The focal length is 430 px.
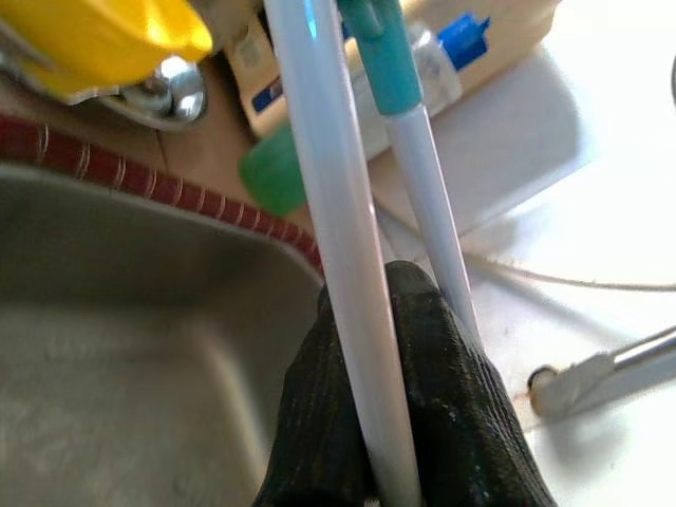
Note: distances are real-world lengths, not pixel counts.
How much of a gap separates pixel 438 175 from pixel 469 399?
0.154ft

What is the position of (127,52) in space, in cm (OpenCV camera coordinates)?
(-9.4, -8.7, 18.7)

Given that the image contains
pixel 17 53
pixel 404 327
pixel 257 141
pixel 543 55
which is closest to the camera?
pixel 404 327

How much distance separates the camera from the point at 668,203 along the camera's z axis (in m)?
0.368

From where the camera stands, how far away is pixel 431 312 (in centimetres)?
7.1

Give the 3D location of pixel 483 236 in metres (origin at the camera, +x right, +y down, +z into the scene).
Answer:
(0.147, -0.011, 0.429)

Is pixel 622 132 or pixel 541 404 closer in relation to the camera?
pixel 541 404

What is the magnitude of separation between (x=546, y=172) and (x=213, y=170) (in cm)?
31.6

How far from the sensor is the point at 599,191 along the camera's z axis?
39.2cm

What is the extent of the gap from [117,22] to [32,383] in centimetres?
23.9

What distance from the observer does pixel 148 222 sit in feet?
0.841

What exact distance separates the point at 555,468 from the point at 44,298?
1.402 feet

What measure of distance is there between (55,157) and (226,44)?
22.1 centimetres

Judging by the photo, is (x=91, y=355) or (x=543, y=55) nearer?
(x=91, y=355)

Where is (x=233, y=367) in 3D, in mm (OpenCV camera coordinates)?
(-101, 116, 404)

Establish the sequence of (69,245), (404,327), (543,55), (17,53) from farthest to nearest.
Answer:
1. (543,55)
2. (69,245)
3. (17,53)
4. (404,327)

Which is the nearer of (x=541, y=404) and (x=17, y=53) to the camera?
(x=17, y=53)

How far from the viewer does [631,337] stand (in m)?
0.359

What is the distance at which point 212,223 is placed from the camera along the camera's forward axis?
0.292 meters

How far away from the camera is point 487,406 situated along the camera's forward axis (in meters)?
0.056

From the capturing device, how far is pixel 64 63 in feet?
0.601

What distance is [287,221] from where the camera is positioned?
36.6cm

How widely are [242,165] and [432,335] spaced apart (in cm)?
28.9
